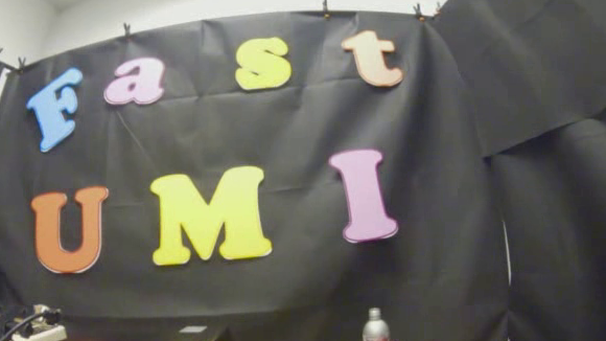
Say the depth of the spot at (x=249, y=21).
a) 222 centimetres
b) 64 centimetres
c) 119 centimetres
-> c
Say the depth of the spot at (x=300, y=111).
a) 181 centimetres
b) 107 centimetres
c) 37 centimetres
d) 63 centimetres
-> b
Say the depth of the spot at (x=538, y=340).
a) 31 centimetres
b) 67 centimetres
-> b
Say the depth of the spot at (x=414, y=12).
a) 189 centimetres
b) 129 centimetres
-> b
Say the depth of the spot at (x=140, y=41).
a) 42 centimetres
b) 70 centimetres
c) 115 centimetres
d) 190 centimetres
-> c
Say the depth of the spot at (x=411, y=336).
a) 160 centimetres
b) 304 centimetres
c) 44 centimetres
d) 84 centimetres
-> d
